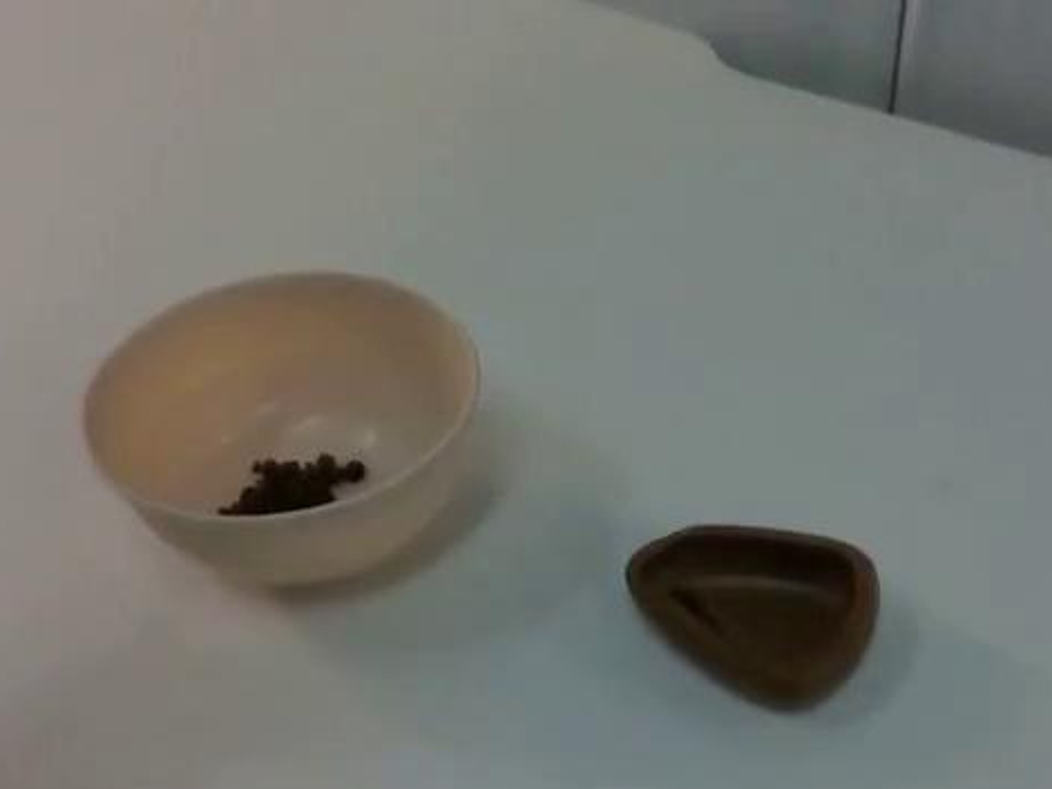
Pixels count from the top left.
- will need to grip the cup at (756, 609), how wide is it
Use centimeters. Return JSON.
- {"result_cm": 6.4}
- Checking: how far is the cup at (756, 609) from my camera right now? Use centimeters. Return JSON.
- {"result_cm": 50.7}
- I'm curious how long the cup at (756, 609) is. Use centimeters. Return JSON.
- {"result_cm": 9.1}
